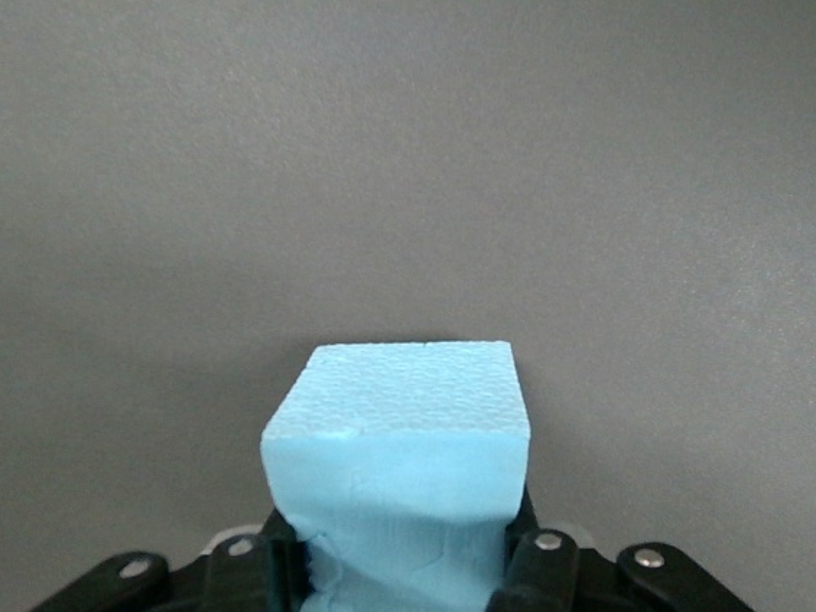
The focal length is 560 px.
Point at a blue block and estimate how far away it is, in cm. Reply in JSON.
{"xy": [395, 443], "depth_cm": 12.0}
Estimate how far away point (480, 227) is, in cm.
19.1
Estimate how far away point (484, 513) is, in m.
0.126
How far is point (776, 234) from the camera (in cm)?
19.4
